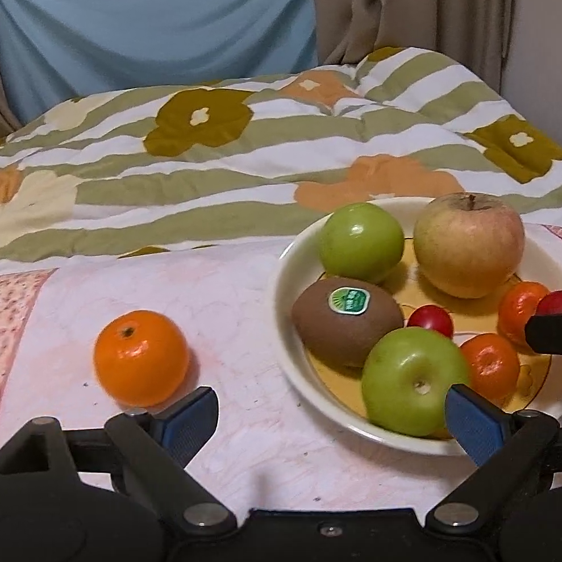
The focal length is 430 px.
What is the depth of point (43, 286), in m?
0.30
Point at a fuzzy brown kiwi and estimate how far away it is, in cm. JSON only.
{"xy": [347, 320], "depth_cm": 22.1}
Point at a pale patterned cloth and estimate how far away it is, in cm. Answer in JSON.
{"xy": [236, 300], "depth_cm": 28.9}
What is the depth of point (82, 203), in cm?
68.1
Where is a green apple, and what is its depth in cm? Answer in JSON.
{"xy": [412, 382], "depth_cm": 18.3}
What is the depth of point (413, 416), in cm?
18.1
